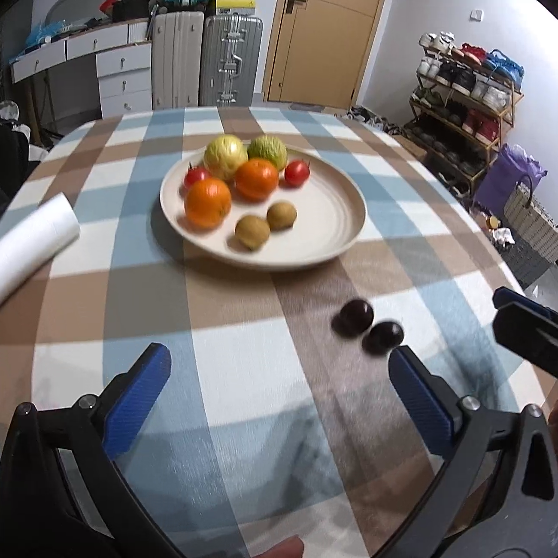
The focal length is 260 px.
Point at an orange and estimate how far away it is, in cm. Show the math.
Pixel: (208, 198)
Endpoints: (184, 203), (231, 203)
Apparent size = 231 - 184 = 47 px
Actual size ≈ 3.8 cm
Depth = focal length · actual size / apparent size = 260 · 3.8 / 47 = 21.0 cm
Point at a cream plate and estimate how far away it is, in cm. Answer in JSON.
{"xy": [330, 204], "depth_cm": 27.6}
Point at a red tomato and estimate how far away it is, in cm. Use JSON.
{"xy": [297, 171], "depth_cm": 27.2}
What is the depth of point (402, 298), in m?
0.216
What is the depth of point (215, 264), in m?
0.206
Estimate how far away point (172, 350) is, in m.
0.156
